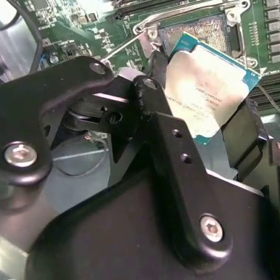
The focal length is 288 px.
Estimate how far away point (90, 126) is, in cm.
10.3
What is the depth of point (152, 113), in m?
0.093
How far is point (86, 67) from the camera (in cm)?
10.1
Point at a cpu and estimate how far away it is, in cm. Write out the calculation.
Pixel: (205, 94)
Edges: (168, 66), (235, 111)
Apparent size = √((235 − 168)² + (111 − 66)²) = 81 px
Actual size ≈ 4.2 cm
Depth = focal length × actual size / apparent size = 288 × 4.2 / 81 = 14.9 cm
